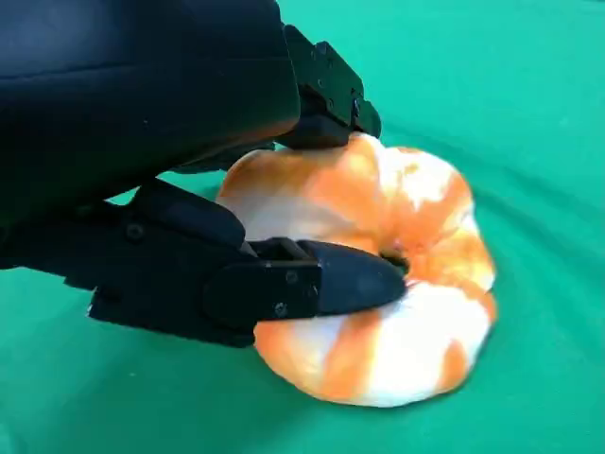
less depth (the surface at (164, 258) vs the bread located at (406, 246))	the surface at (164, 258)
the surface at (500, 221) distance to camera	6 inches
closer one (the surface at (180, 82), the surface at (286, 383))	the surface at (180, 82)
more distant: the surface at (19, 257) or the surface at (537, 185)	the surface at (537, 185)
